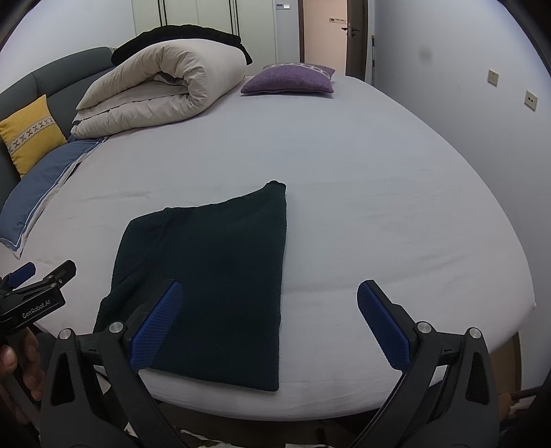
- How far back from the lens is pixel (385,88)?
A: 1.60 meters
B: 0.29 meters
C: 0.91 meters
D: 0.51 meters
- A
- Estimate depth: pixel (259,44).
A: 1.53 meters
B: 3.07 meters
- A
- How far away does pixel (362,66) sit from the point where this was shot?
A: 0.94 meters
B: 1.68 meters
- B
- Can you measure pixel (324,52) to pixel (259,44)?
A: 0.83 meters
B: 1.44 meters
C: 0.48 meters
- A
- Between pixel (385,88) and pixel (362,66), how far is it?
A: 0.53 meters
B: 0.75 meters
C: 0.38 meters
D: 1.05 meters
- C
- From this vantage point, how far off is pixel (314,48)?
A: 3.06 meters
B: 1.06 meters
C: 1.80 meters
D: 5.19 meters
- C
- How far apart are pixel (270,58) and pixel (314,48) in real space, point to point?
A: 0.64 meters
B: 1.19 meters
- A
